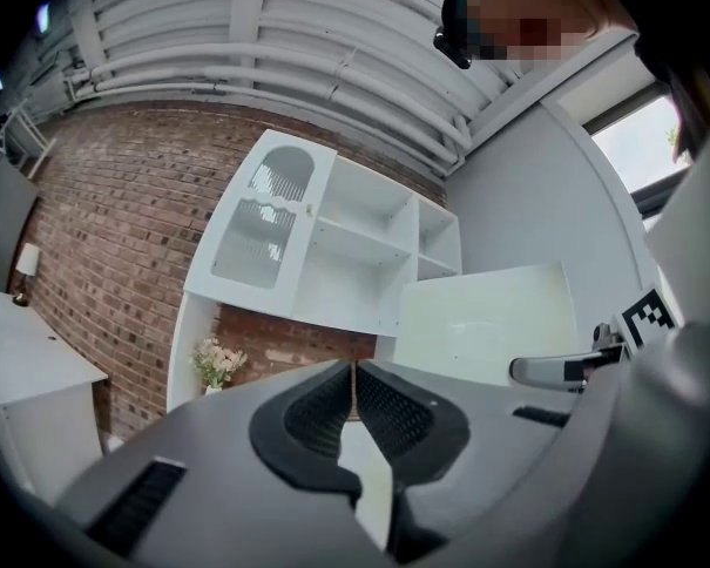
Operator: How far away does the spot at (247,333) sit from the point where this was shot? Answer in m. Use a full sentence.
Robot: The camera sees the spot at (247,333) at a depth of 0.664 m.
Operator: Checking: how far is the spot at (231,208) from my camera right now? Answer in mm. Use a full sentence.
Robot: The spot at (231,208) is at a depth of 432 mm.
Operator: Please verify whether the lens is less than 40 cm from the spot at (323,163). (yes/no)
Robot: no
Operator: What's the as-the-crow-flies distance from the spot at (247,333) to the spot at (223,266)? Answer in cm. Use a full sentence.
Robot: The 3D distance between the spot at (247,333) and the spot at (223,266) comes to 37.0 cm.
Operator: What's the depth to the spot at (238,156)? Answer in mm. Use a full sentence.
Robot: The camera is separated from the spot at (238,156) by 769 mm.
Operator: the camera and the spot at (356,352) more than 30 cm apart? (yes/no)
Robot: yes
